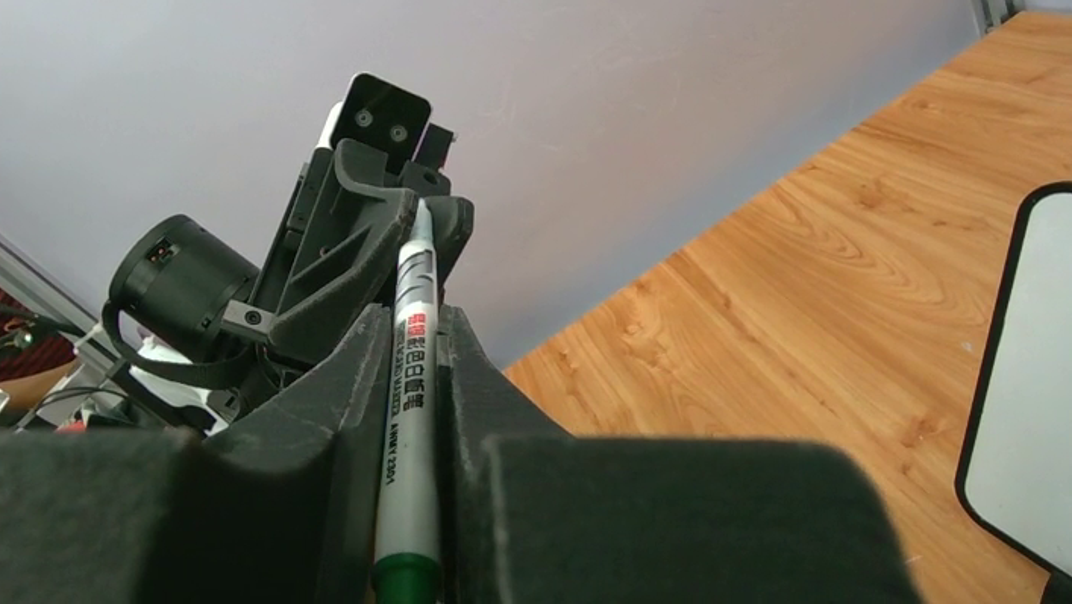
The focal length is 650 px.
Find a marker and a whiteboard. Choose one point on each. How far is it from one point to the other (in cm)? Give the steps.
Marker: pixel (408, 531), depth ≈ 7.8 cm
Whiteboard: pixel (1028, 445), depth ≈ 35.2 cm
Offset across the image ≈ 33.2 cm
Depth offset = 35.2 - 7.8 = 27.4 cm
Straight-line distance = √(offset across the image² + depth offset²) = √(33.2² + 27.4²) = 43.0 cm
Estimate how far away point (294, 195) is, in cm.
27.5
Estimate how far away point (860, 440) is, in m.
0.48
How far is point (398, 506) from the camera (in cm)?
8.2
